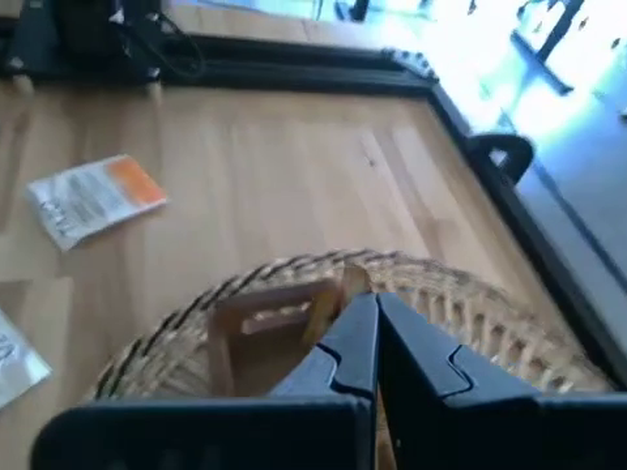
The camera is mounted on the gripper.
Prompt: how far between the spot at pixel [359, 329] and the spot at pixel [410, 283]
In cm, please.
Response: about 25.6 cm

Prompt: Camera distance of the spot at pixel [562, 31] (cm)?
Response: about 262.4 cm

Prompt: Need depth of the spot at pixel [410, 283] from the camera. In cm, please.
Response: about 32.8 cm

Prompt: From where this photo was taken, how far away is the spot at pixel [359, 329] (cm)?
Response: about 8.1 cm

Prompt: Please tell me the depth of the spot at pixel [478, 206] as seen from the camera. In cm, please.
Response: about 40.8 cm

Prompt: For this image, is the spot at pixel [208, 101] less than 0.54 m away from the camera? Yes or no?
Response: yes

